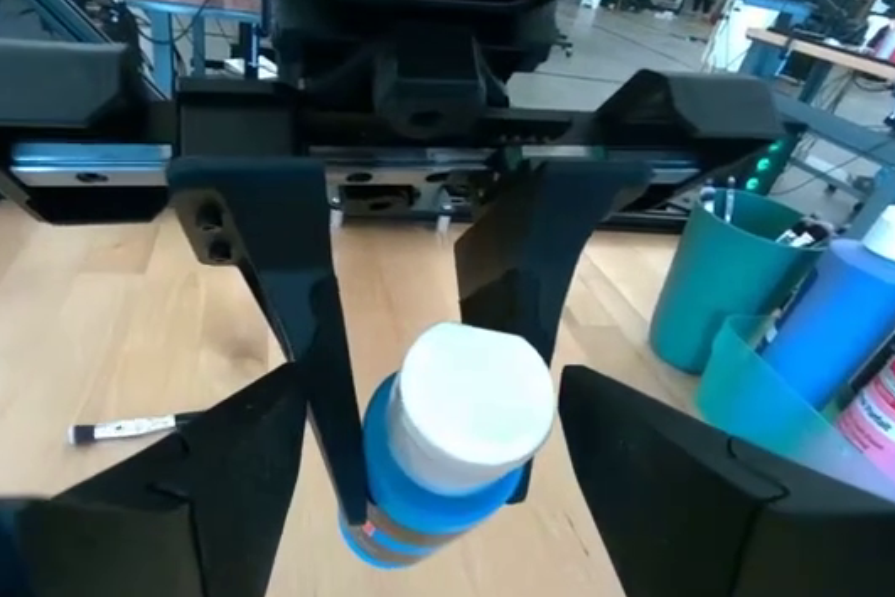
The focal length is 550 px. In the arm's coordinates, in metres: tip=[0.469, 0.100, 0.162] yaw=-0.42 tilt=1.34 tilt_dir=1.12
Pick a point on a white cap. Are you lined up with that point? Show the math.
White cap: pixel (471, 410)
Spot straight below the gripper: (441, 388)
Gap right in the image ~ 0.002 m
Gap up in the image ~ -0.016 m
Image right, in the arm's axes = (cos(yaw), sin(yaw)) = (cos(-0.42), sin(-0.42)) = (0.913, -0.408)
Image up, in the arm's axes = (-sin(yaw), cos(yaw)) = (0.408, 0.913)
Move = gap right * image right + gap up * image up = 0.002 * (0.913, -0.408) + (-0.016) * (0.408, 0.913) = (-0.005, -0.015) m
New position = tip + move = (0.469, 0.100) + (-0.005, -0.015) = (0.464, 0.085) m
Distance to move = sqrt((-0.005)**2 + (-0.015)**2) = 0.016 m
Lined up (within 0.02 m)? 0.016 < 0.02, so yes
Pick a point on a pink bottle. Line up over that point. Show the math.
Pink bottle: pixel (884, 424)
Spot straight below the gripper: (441, 388)
Gap right in the image ~ 0.264 m
Gap up in the image ~ 0.119 m, after correcting for the viewing angle (in raw pixels, the point is below the landing spot)
Image right, in the arm's axes = (cos(yaw), sin(yaw)) = (cos(-0.42), sin(-0.42)) = (0.913, -0.408)
Image up, in the arm's axes = (-sin(yaw), cos(yaw)) = (0.408, 0.913)
Move = gap right * image right + gap up * image up = 0.264 * (0.913, -0.408) + 0.119 * (0.408, 0.913) = (0.290, 0.001) m
New position = tip + move = (0.469, 0.100) + (0.290, 0.001) = (0.759, 0.101) m
Distance to move = sqrt(0.290**2 + 0.001**2) = 0.290 m
Lined up before the move (within 0.02 m)? 0.290 >= 0.02, so no
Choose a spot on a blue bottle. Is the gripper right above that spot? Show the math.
Blue bottle: pixel (865, 287)
Spot straight below the gripper: (441, 388)
Gap right in the image ~ 0.253 m
Gap up in the image ~ 0.164 m
Image right, in the arm's axes = (cos(yaw), sin(yaw)) = (cos(-0.42), sin(-0.42)) = (0.913, -0.408)
Image up, in the arm's axes = (-sin(yaw), cos(yaw)) = (0.408, 0.913)
Move = gap right * image right + gap up * image up = 0.253 * (0.913, -0.408) + 0.164 * (0.408, 0.913) = (0.298, 0.047) m
New position = tip + move = (0.469, 0.100) + (0.298, 0.047) = (0.767, 0.147) m
Distance to move = sqrt(0.298**2 + 0.047**2) = 0.302 m
Lined up (within 0.02 m)? 0.302 >= 0.02, so no
